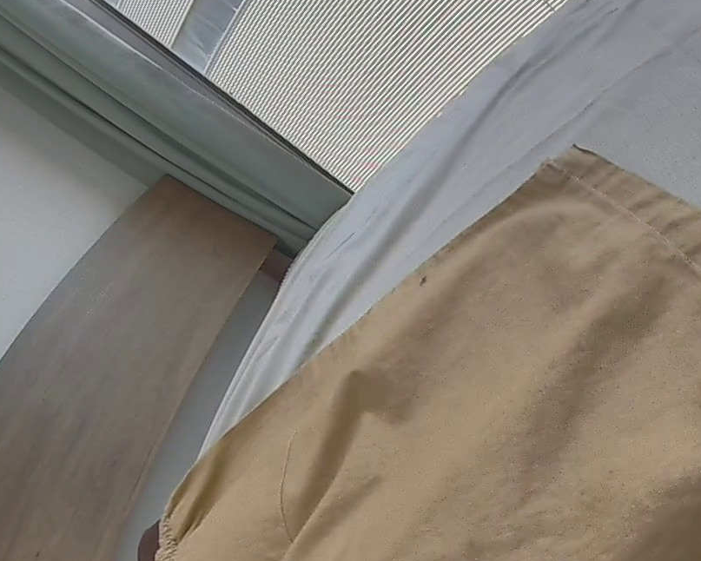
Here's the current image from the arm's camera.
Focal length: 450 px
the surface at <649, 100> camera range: 0.24 m.
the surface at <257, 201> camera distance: 1.35 m.
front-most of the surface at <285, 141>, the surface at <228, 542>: The surface at <228, 542>.
